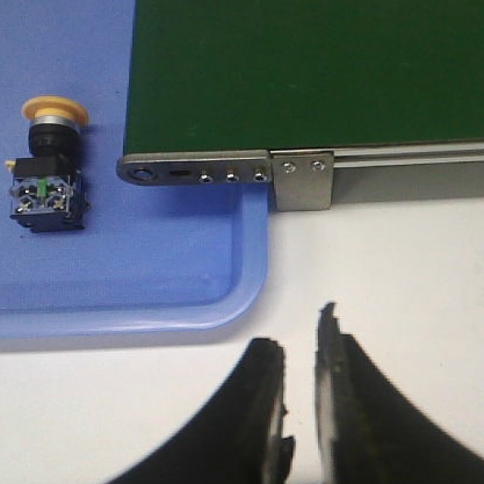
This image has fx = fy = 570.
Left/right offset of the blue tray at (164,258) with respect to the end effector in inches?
left 3.1

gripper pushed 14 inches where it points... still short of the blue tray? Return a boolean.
False

